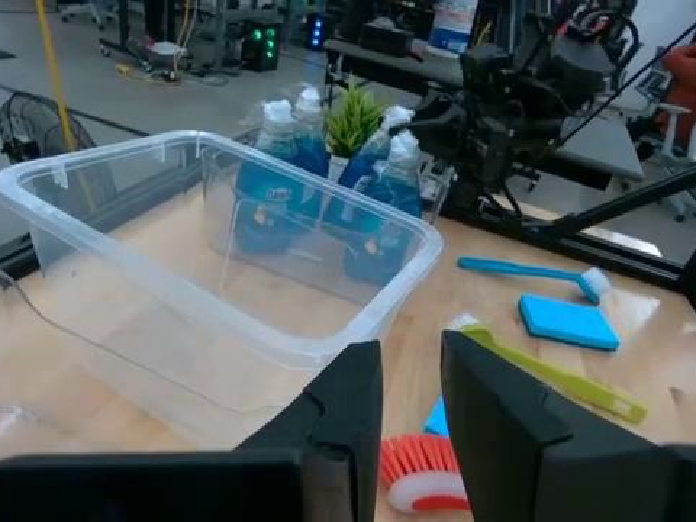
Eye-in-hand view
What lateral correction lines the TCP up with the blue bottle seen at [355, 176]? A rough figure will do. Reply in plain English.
Laterally, the blue bottle seen at [355, 176] lies away from the gripper tips by 2 cm to the left.
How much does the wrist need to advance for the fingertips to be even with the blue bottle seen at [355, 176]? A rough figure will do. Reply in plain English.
The forward offset of the blue bottle seen at [355, 176] from the gripper's fingertips along the approach axis is 42 cm.
